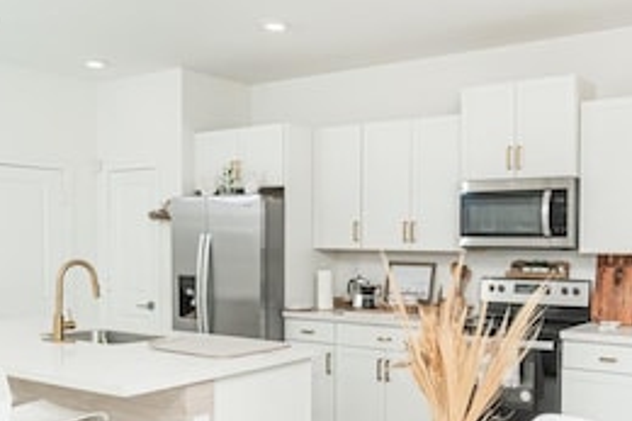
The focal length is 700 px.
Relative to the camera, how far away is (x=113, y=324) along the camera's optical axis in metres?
6.05

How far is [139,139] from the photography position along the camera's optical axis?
19.4 ft

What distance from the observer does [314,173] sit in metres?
5.28

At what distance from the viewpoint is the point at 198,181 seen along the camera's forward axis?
566 cm

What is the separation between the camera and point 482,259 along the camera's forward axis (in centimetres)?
459

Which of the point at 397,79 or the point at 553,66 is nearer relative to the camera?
the point at 553,66

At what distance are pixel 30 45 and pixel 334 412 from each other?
3.11 m

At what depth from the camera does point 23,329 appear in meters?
3.96

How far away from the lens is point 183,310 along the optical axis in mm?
5414

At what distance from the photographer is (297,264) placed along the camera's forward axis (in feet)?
16.9

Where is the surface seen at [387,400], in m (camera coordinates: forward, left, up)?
(4.38, -0.47, -1.21)

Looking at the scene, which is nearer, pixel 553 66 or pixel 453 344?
pixel 453 344

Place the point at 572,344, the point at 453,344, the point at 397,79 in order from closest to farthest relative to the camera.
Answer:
the point at 453,344, the point at 572,344, the point at 397,79

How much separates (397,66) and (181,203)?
1.85m

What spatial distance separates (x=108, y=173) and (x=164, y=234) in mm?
802

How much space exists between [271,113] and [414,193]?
178cm

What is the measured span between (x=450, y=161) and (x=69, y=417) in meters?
2.71

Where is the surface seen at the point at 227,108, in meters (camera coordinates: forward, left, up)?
(5.95, 0.65, 0.79)

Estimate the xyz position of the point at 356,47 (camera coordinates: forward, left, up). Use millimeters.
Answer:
(4791, -301, 1058)

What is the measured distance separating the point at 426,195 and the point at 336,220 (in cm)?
78

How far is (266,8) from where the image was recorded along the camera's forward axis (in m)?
4.09

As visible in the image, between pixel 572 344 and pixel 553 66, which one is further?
pixel 553 66

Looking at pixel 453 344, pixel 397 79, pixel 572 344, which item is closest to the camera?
pixel 453 344
